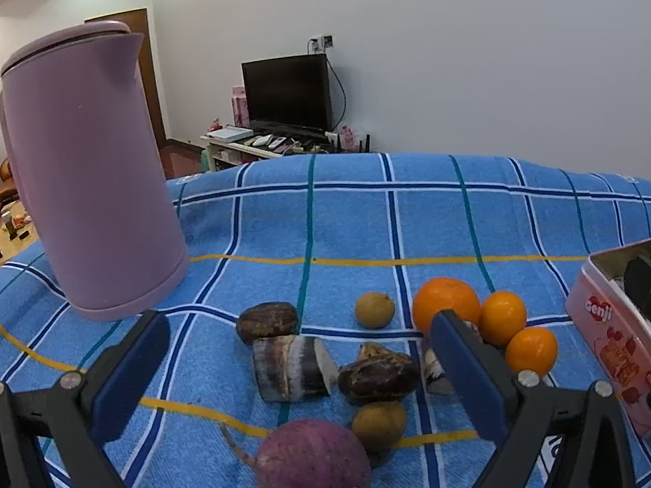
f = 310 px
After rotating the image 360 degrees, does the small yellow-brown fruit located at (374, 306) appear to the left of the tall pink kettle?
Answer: no
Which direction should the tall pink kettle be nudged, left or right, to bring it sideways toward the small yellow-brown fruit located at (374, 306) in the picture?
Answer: right
